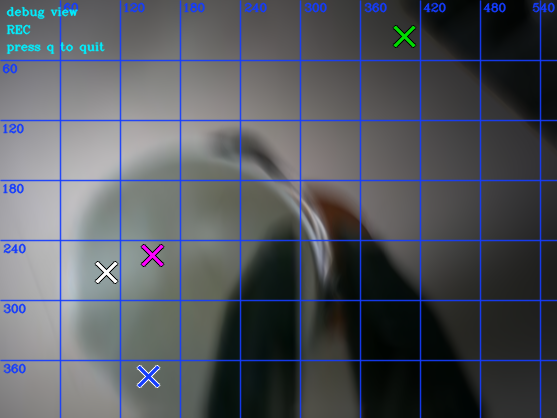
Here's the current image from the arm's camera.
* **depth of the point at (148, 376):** 10.4 cm.
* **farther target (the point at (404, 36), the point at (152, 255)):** The point at (404, 36).
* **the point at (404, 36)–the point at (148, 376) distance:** 26.6 cm.
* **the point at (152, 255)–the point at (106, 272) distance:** 2.0 cm.
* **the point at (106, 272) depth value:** 10.9 cm.
